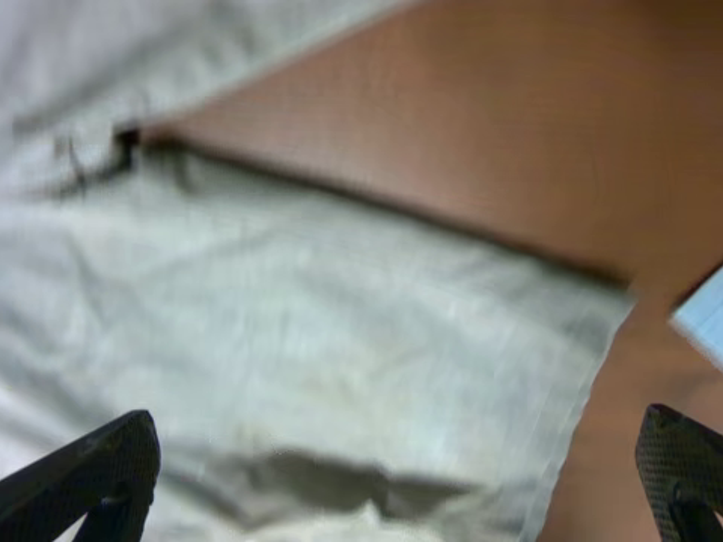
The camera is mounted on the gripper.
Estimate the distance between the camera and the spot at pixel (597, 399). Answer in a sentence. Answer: From the lens, the spot at pixel (597, 399) is about 25.8 cm away.
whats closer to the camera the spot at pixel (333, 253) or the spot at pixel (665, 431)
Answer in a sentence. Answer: For the spot at pixel (333, 253) versus the spot at pixel (665, 431), closer to the camera is the spot at pixel (665, 431).
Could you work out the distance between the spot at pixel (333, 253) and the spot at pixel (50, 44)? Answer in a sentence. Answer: The spot at pixel (50, 44) lies at a distance from the spot at pixel (333, 253) of about 15.2 cm.
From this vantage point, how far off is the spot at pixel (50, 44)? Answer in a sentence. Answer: The camera sees the spot at pixel (50, 44) at a depth of 21.8 cm.
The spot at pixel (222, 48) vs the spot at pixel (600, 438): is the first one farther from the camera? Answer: no
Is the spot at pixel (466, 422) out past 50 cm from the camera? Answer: no
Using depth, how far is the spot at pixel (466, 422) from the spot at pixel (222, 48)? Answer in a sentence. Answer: distance from the spot at pixel (466, 422) to the spot at pixel (222, 48) is roughly 22.4 cm
